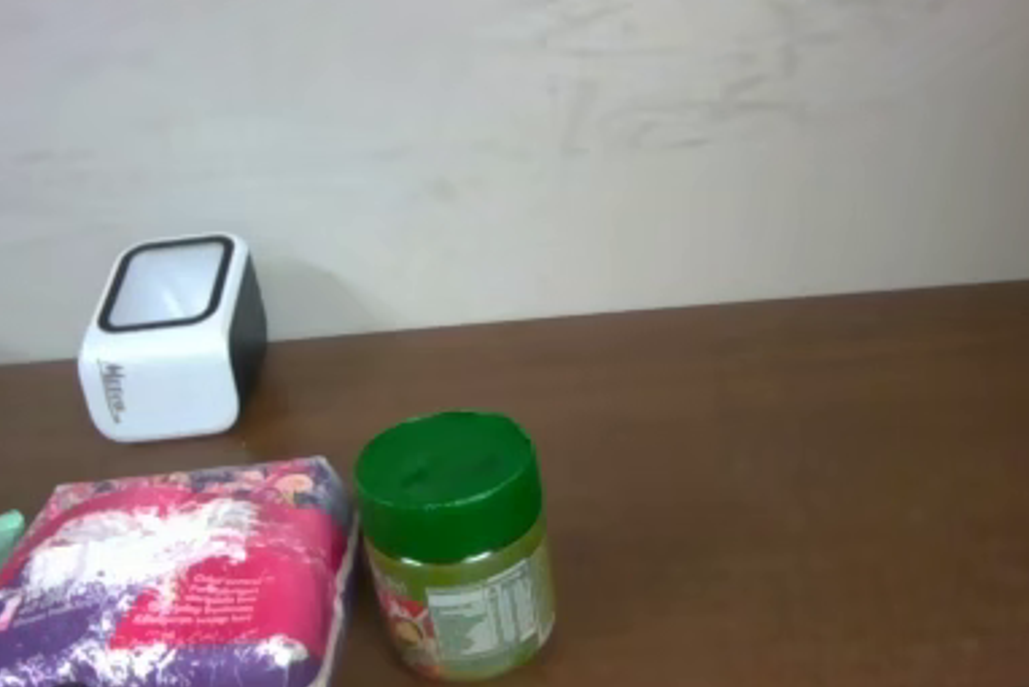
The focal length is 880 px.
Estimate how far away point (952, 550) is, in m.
0.373
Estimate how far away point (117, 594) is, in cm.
29.9
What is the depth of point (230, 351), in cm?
51.2
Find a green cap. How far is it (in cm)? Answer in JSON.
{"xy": [448, 472], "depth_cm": 30.6}
